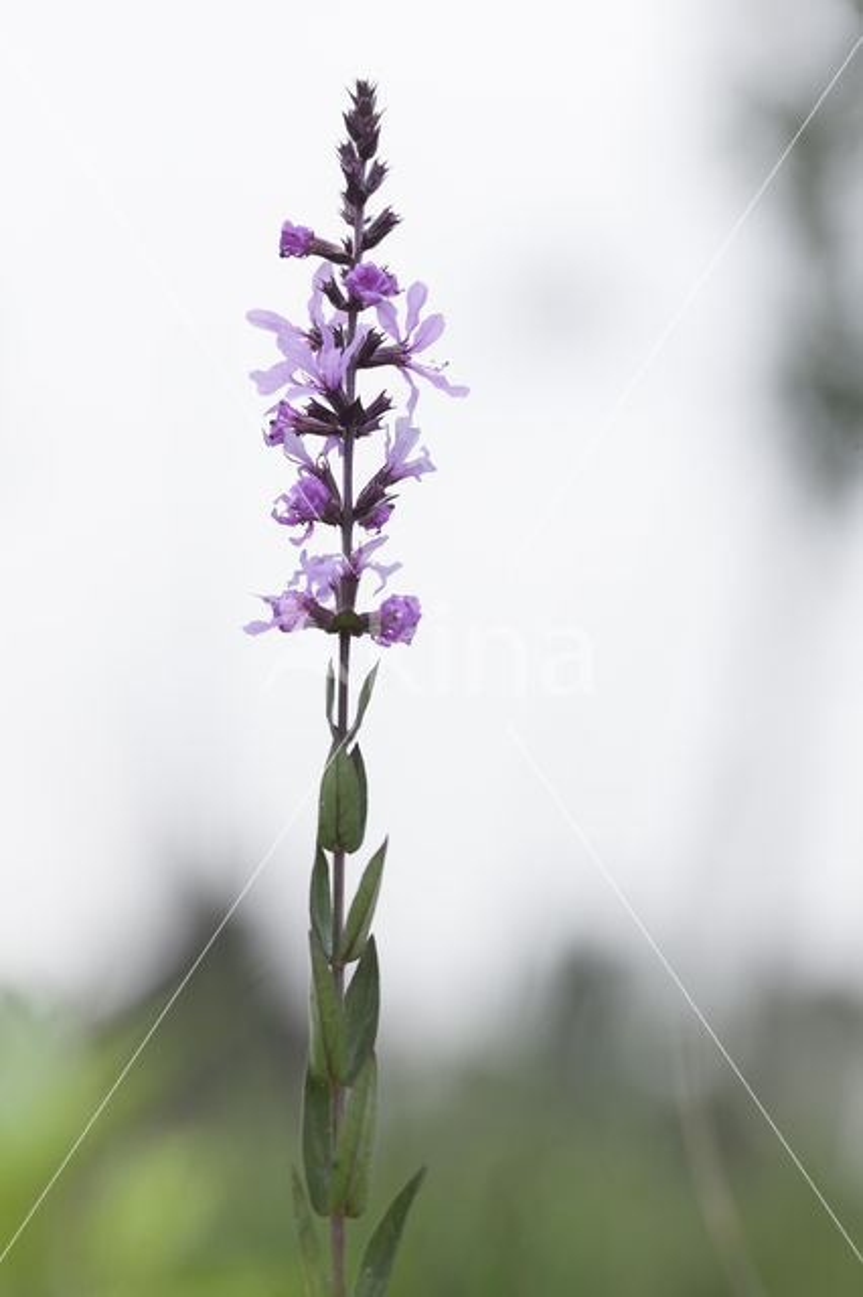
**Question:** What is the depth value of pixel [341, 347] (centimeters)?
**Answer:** 45.2 cm

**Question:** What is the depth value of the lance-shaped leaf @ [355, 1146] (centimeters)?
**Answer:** 43.1 cm

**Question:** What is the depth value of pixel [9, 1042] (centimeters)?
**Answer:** 56.8 cm

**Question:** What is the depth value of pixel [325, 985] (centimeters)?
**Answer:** 42.7 cm

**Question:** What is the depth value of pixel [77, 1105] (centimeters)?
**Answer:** 53.8 cm

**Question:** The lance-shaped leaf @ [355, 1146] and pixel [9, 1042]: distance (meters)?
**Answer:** 0.171 m

